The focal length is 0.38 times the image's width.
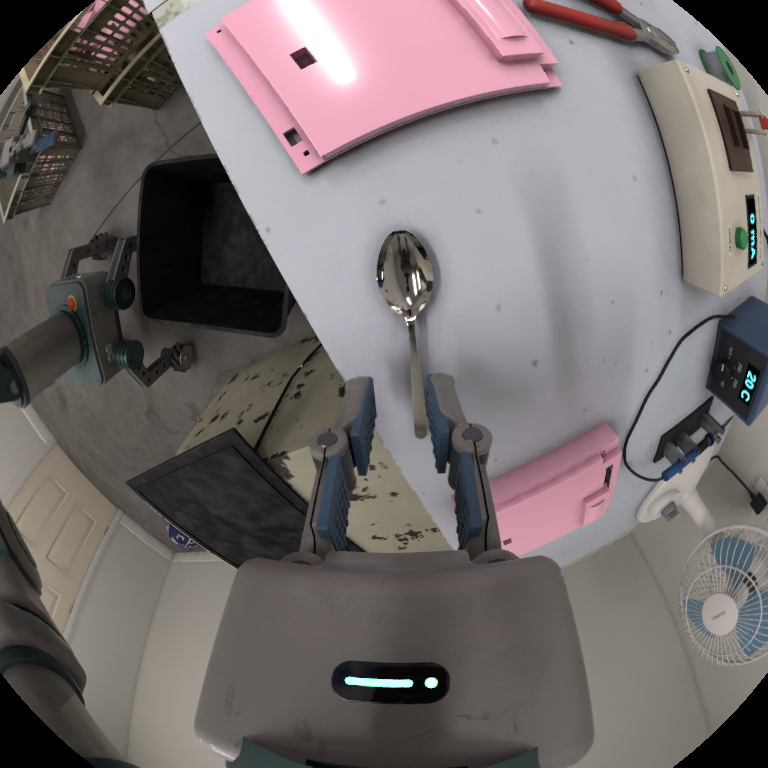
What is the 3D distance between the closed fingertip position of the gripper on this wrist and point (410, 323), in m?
0.047

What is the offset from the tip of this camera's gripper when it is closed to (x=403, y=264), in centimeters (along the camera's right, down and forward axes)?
(0.2, -7.6, 0.7)

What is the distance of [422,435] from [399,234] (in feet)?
0.438

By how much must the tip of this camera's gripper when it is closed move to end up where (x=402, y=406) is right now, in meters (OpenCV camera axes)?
(0.004, 0.002, 0.057)

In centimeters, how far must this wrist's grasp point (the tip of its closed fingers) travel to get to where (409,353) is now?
4.9

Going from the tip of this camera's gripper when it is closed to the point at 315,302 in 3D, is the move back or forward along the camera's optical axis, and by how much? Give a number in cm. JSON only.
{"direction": "forward", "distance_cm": 1.8}

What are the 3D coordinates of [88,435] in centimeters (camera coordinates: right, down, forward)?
(-191.8, 33.4, 115.3)

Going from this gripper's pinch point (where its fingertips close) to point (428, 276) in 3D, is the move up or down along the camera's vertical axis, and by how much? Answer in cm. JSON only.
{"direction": "up", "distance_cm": 6.9}

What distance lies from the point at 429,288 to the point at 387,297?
0.023m

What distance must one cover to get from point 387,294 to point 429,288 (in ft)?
0.073

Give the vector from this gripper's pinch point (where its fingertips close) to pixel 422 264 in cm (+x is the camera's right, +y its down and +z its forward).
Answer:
(1.2, -7.5, 0.4)

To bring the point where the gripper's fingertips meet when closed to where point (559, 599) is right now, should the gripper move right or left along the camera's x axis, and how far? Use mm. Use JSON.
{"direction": "right", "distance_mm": 25}

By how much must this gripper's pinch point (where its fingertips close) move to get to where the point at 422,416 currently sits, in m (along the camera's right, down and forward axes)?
(0.018, 0.009, 0.059)

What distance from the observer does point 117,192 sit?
0.574 meters

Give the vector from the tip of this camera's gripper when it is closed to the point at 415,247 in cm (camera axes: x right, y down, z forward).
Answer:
(0.8, -8.2, -0.1)

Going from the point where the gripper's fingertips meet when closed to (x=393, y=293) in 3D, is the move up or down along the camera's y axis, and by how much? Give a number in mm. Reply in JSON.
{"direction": "up", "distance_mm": 62}

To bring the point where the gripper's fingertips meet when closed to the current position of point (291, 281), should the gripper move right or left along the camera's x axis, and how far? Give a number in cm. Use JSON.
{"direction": "left", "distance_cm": 5.9}

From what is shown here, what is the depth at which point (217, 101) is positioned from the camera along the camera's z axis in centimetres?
8.5

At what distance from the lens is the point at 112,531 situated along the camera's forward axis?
1404mm

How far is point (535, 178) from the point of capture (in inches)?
4.66
